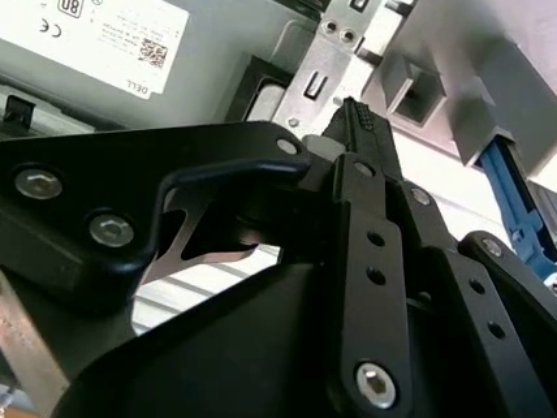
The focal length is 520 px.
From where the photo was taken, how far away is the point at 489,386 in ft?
0.24

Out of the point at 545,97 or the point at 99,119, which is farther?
the point at 545,97

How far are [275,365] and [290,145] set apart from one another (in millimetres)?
61

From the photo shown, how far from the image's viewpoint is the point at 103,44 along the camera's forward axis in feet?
0.66

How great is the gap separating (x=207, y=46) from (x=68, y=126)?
0.07 metres

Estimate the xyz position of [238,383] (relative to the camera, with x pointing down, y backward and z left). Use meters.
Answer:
(0.022, -0.069, 0.005)

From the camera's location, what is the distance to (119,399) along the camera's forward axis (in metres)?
0.06

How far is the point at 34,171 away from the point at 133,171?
1.5 centimetres

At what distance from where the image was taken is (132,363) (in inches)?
2.60

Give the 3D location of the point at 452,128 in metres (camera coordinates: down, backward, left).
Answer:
(-0.060, -0.372, -0.129)

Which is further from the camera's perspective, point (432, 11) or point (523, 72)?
point (432, 11)

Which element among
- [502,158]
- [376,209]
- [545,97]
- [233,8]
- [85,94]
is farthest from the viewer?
[502,158]

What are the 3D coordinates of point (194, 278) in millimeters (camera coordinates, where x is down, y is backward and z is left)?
(62, -486, 76)

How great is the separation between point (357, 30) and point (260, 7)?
0.04 metres

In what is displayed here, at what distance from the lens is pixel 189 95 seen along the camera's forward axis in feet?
0.69

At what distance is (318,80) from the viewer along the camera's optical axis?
0.615 feet

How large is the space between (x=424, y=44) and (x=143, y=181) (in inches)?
11.59

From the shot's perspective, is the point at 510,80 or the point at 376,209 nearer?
the point at 376,209

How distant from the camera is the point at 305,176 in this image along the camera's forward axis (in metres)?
0.12

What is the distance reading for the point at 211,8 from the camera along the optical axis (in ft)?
0.62

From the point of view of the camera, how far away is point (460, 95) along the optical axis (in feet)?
1.16

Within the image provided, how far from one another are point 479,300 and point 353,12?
0.379 ft

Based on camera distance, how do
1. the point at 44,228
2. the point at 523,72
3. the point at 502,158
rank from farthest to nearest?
the point at 502,158 → the point at 523,72 → the point at 44,228
